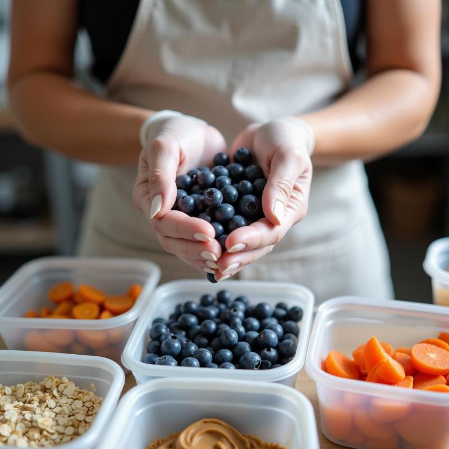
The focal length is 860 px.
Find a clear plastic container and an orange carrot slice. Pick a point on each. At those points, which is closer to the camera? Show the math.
Clear plastic container: at (194, 293), depth ≈ 77.5 cm
Orange carrot slice: at (427, 380), depth ≈ 64.2 cm
Comparison: 64.2 < 77.5
Closer: orange carrot slice
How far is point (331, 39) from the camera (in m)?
0.863
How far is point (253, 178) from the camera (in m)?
0.716
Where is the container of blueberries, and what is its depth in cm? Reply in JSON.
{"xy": [223, 331], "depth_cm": 69.2}
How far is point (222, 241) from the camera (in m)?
0.652
